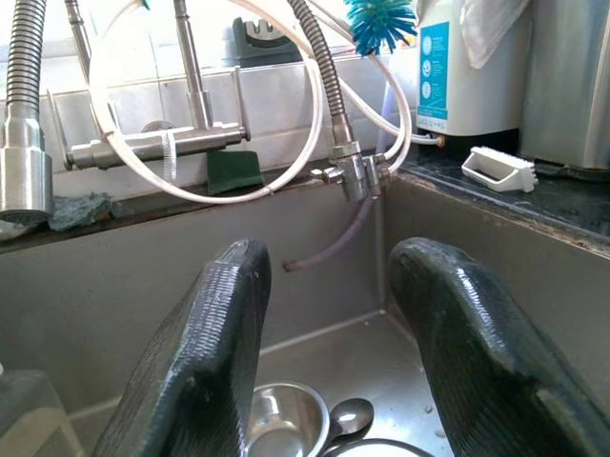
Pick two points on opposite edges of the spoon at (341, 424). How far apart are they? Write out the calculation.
Physical size ≈ 3.1 cm
Edges: (332, 409), (348, 434)
Size in pixels = √((348 - 332)² + (434 - 409)²) = 30 px
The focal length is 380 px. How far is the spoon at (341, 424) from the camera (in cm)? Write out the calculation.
Depth = focal length × physical size / size in pixels = 380 × 3.1 / 30 = 39.3 cm
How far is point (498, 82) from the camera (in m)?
0.39
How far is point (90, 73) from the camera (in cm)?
35.4
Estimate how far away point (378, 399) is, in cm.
41.8
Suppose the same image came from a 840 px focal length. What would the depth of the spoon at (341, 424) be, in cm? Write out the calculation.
Depth = focal length × physical size / size in pixels = 840 × 3.1 / 30 = 86.8 cm
